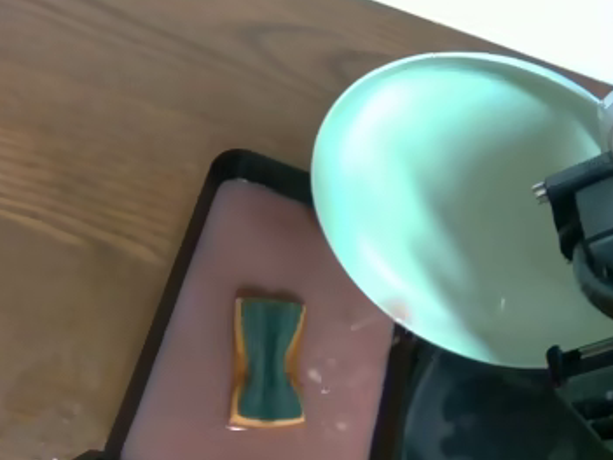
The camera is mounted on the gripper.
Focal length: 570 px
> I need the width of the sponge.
4.5 centimeters.
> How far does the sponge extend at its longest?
9.4 centimeters.
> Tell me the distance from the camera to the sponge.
42.4 centimeters.
